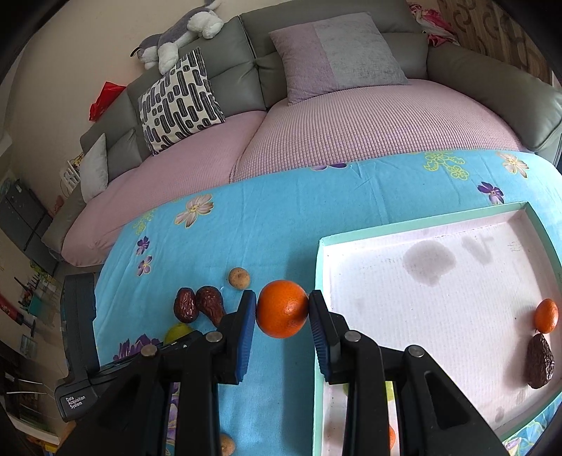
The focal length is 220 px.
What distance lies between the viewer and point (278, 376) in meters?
0.168

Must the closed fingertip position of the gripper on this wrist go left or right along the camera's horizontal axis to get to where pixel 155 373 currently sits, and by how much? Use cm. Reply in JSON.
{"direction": "left", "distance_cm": 4.5}

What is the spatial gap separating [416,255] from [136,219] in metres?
0.580

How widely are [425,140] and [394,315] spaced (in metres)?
0.328

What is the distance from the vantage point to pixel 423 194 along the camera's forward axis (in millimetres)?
226

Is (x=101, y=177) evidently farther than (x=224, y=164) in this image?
Yes

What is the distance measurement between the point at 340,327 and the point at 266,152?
417 millimetres

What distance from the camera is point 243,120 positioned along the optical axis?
70.1cm

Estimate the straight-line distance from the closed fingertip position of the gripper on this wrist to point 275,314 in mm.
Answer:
18

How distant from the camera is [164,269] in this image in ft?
1.005

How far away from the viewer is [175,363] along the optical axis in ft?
0.226

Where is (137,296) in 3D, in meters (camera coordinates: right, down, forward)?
(-0.237, 0.092, 0.293)

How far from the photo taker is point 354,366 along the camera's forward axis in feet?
0.213

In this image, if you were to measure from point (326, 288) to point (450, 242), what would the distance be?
14.5 centimetres

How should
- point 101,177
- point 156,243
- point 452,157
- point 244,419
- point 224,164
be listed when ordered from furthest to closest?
point 101,177
point 224,164
point 156,243
point 452,157
point 244,419

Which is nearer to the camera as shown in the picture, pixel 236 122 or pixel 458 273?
pixel 458 273

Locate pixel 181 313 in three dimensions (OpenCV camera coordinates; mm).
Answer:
(-114, 84, 222)

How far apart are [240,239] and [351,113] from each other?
371mm

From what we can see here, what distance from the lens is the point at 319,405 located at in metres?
0.123

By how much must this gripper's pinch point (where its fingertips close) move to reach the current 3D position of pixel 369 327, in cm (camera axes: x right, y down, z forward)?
(7.7, 3.9, 3.8)

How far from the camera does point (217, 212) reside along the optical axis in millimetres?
342

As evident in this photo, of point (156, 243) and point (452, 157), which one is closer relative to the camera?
point (452, 157)

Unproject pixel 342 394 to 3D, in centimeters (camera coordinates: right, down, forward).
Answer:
(5.2, 12.7, 14.0)

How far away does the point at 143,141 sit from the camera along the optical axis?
93.4cm

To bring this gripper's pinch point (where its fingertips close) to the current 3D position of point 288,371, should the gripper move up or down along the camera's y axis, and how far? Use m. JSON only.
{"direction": "down", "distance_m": 0.080}

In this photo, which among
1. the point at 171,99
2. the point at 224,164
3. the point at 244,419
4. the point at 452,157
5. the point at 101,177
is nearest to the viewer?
the point at 244,419

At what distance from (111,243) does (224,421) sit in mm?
805
